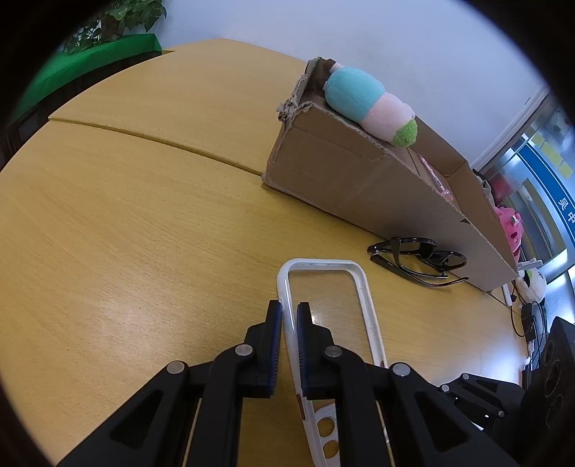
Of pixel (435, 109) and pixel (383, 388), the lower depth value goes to pixel (383, 388).
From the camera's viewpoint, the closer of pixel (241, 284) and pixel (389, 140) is pixel (241, 284).
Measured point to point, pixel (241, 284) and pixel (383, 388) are 10.3 centimetres apart.
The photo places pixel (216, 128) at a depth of 20.5 centimetres.
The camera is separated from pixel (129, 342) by 9.4 centimetres.
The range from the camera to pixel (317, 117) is 11.2 centimetres.
